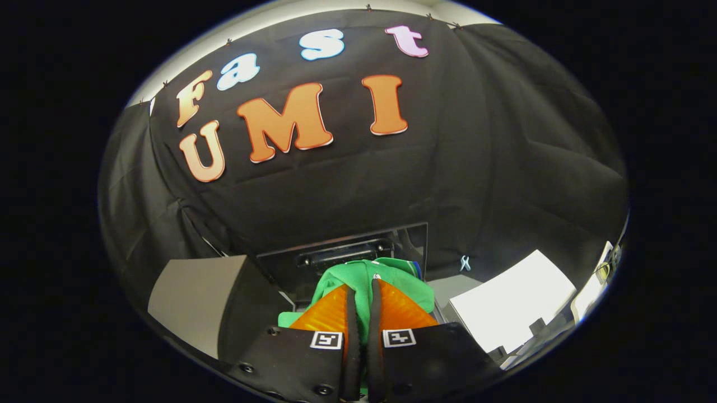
I need the actual distance from the point at (492,260) to the point at (244,229), not the on-screen one.
A. 2.944m
B. 5.385m
C. 1.610m
Answer: C.
Quick check: how far is the point at (266,148) from the point at (433,267)?
A. 1.279m
B. 2.757m
Answer: A.
the depth at the point at (492,260)?
A. 1.010m
B. 0.471m
Answer: A.
